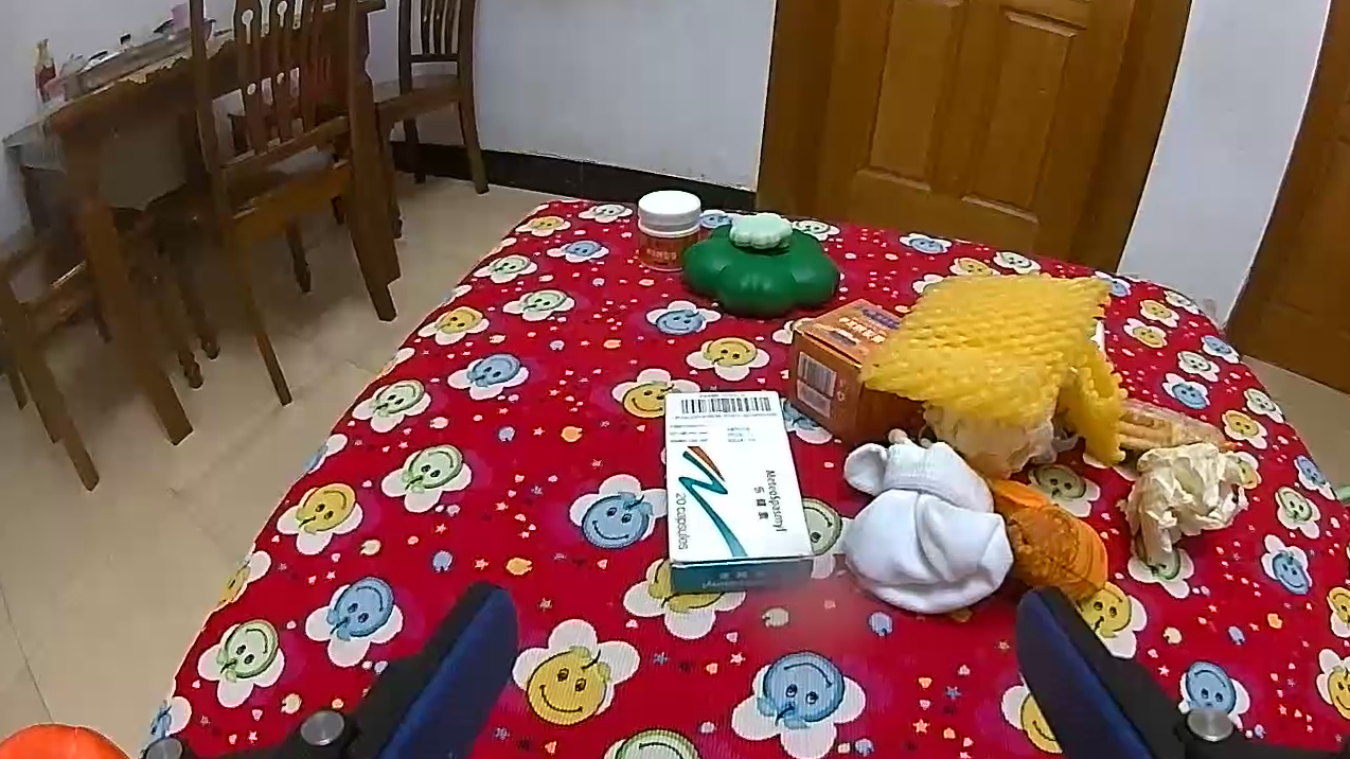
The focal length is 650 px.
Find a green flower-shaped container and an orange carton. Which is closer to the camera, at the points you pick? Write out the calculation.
Green flower-shaped container: at (763, 283), depth ≈ 36.8 cm
Orange carton: at (833, 346), depth ≈ 27.6 cm
Depths: 27.6 < 36.8
Answer: orange carton
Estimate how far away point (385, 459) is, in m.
0.253
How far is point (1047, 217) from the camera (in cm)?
164.7
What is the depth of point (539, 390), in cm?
30.1
